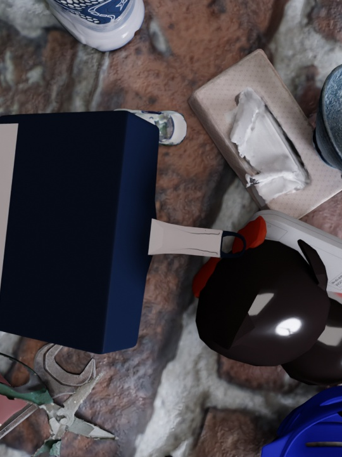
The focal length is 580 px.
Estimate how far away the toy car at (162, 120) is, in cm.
64.4
